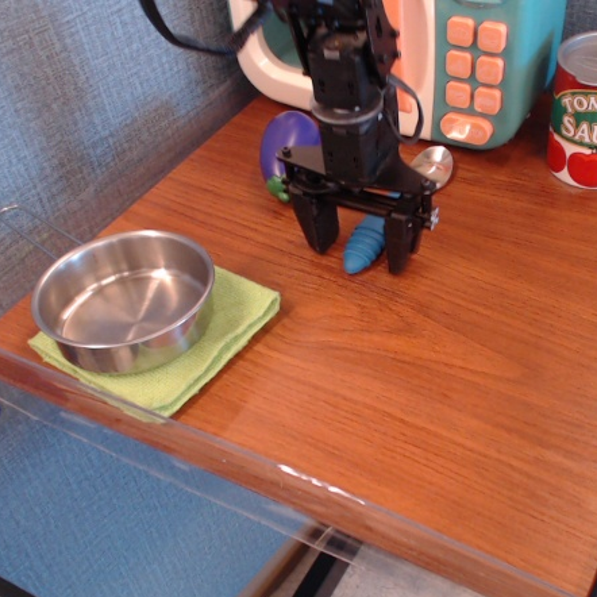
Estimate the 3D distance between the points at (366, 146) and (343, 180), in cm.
2.9
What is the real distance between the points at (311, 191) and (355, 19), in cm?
12.9
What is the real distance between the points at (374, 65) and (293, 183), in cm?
10.5
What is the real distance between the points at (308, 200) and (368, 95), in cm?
8.6
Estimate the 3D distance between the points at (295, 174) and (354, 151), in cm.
5.8
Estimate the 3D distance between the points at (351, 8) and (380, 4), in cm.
2.6
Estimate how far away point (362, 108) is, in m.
0.43
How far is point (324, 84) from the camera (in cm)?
42.9
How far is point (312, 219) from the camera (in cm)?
50.7
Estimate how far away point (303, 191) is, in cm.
49.4
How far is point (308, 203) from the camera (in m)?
0.50
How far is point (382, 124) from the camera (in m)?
0.47
